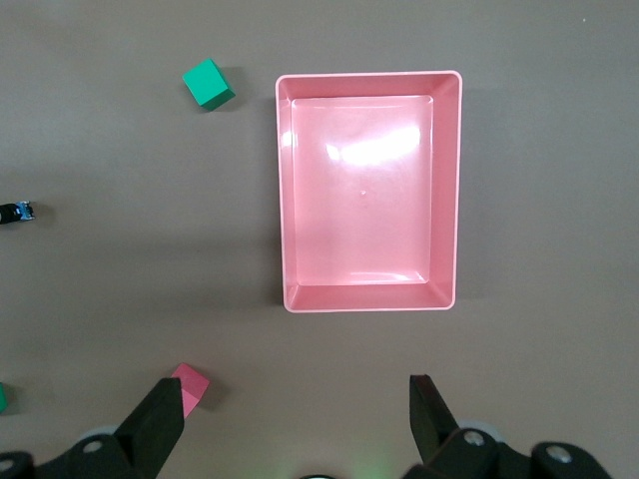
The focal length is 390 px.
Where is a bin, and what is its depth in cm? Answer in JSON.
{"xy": [285, 200], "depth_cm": 54.6}
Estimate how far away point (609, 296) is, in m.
0.637
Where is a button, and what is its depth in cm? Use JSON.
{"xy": [15, 212], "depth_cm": 60.5}
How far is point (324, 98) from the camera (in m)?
0.589
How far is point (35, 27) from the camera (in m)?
0.577
